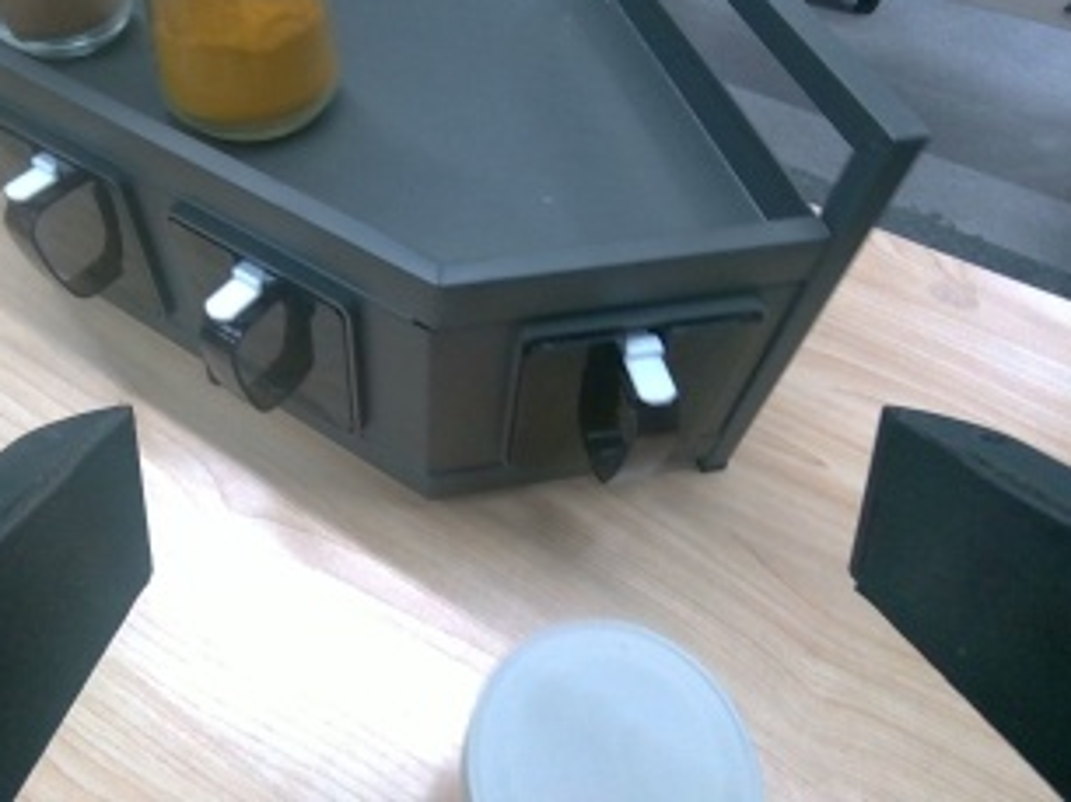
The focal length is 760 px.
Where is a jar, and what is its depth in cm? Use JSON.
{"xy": [239, 22], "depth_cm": 23.1}
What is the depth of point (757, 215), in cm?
25.2
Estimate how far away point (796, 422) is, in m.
0.345
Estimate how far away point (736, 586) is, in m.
0.297
